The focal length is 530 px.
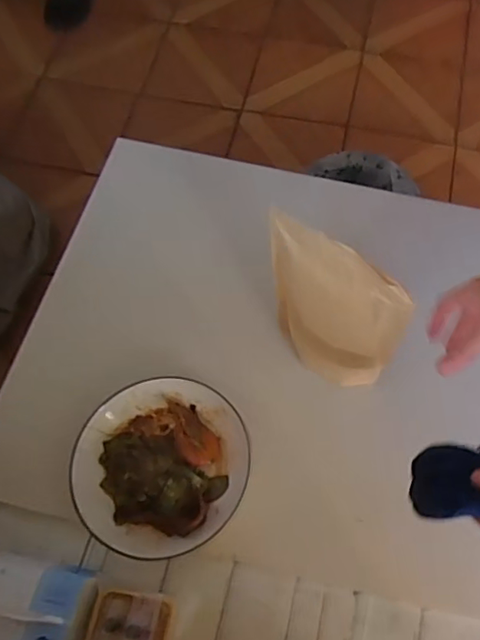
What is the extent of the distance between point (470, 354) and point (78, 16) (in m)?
1.576

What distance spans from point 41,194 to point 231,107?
549 millimetres

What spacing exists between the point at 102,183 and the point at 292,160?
735mm

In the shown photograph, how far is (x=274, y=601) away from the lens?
2.009 feet

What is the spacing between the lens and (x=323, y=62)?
1493 millimetres

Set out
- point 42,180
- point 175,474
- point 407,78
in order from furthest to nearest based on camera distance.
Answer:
point 407,78
point 42,180
point 175,474

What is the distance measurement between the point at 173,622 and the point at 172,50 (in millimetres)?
1466

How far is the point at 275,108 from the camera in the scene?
1.468m

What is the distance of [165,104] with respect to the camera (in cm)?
145.3

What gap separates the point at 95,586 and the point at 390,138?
1.249 meters

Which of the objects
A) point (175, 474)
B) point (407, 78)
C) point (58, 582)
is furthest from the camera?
point (407, 78)

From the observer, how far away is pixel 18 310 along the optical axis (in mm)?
1232

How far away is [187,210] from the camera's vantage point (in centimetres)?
82.2

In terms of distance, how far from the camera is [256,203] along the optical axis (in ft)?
2.690

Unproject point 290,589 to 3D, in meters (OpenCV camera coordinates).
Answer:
(0.062, 0.311, 0.615)

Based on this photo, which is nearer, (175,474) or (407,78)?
(175,474)

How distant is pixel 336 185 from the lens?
31.56 inches

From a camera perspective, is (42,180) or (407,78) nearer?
(42,180)

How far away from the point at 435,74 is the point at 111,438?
4.464ft

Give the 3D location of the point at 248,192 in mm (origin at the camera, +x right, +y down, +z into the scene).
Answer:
(18, -193, 816)

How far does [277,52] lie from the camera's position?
149.0cm

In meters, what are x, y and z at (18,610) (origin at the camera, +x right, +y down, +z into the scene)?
(-0.218, 0.291, 0.568)

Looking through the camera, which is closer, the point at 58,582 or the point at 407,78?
the point at 58,582
